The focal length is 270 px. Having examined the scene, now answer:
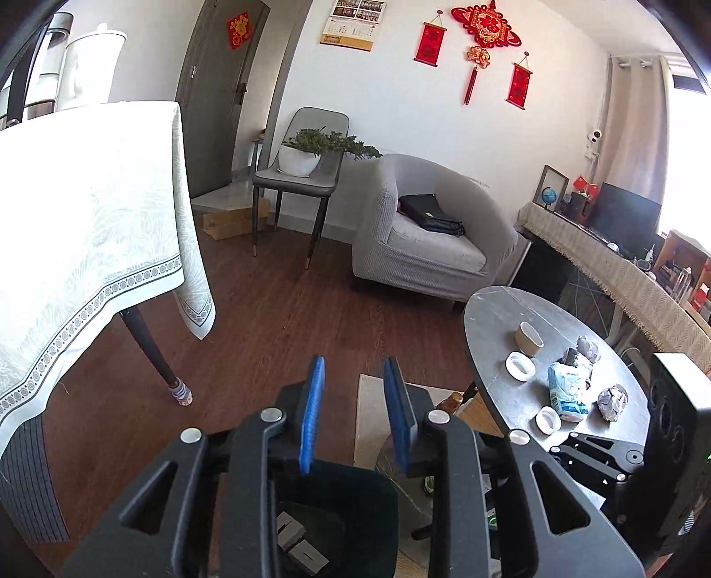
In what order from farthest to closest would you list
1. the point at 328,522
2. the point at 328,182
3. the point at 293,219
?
the point at 293,219, the point at 328,182, the point at 328,522

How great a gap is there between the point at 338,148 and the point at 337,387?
3.766ft

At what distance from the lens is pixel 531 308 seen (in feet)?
1.436

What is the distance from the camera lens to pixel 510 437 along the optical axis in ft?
0.228

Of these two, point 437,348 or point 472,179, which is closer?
point 437,348

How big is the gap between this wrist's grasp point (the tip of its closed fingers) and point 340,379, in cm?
77.7

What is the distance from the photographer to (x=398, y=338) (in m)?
1.113

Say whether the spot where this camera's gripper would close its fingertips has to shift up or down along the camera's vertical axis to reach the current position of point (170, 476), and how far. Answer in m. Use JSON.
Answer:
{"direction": "down", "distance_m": 0.019}

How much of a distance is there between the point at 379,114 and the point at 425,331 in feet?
4.122

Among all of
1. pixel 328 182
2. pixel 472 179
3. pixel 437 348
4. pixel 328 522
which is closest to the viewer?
pixel 328 522

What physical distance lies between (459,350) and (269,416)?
1.191 meters

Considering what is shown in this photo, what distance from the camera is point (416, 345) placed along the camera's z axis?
3.630 feet

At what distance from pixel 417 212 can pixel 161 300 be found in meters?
1.244

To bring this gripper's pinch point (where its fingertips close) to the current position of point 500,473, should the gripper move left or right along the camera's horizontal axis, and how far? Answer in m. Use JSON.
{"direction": "right", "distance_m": 0.048}

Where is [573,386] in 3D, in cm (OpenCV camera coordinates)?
(25.7, 10.7, 22.8)

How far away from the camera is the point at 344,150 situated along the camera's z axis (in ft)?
4.293

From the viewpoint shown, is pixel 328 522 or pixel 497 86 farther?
pixel 497 86

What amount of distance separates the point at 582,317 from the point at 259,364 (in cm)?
187.1

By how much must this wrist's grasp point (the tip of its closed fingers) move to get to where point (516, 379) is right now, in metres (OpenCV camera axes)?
(0.187, 0.062, 0.132)

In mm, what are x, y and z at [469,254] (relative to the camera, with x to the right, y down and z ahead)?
(528, -181, 1151)

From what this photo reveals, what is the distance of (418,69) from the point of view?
3.869 feet

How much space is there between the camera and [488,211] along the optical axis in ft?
3.957

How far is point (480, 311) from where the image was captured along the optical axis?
37.0 cm

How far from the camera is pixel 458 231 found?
130.1cm

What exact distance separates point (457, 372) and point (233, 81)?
2.777 m

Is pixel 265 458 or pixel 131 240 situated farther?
pixel 131 240

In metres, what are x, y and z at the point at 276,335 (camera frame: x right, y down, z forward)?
(-0.279, 0.147, 0.960)
